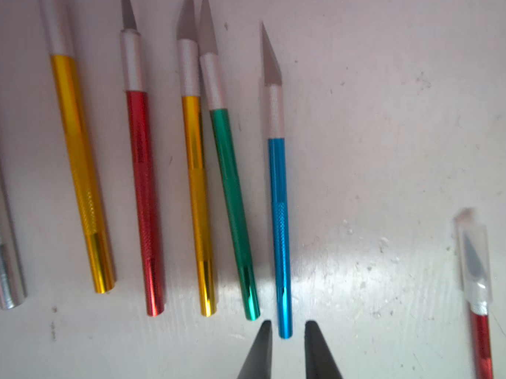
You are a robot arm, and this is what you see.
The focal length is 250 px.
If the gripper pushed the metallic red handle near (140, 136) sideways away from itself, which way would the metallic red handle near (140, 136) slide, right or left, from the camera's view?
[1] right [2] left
[2] left
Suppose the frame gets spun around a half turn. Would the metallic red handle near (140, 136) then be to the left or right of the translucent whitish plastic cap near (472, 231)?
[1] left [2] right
[2] right
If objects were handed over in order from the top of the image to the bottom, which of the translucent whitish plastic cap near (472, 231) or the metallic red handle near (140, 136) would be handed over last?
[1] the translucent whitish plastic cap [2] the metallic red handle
[1] the translucent whitish plastic cap
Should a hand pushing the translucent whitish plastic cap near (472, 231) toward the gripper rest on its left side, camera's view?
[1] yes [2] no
[2] no
